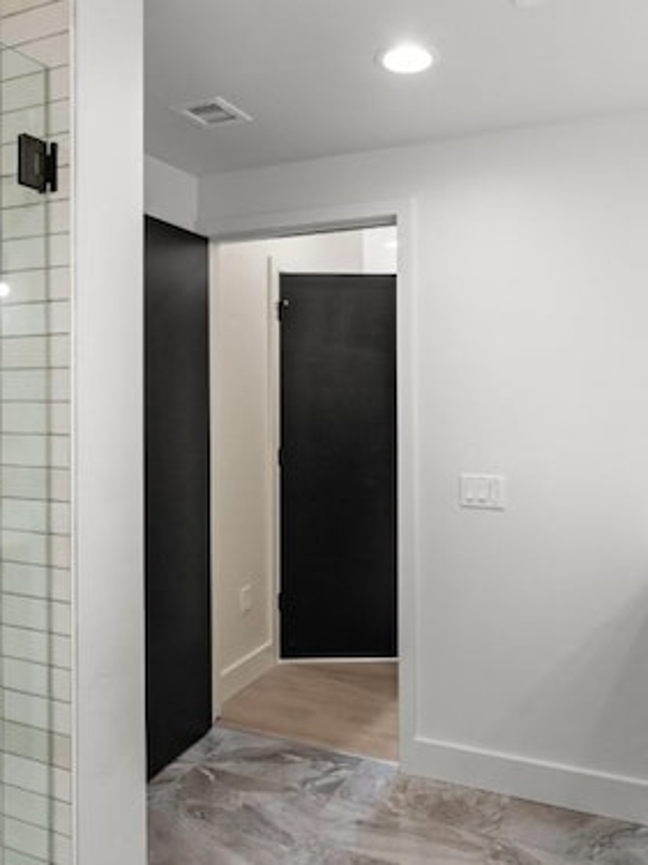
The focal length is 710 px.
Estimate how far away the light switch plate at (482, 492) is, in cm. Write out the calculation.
Opposite edges: (459, 492), (506, 492)
Real size ≈ 17.3 cm
Apparent size = 506 − 459 = 47 px
Distance = focal length × real size ÷ apparent size = 710 × 17.3 ÷ 47 = 261.3 cm
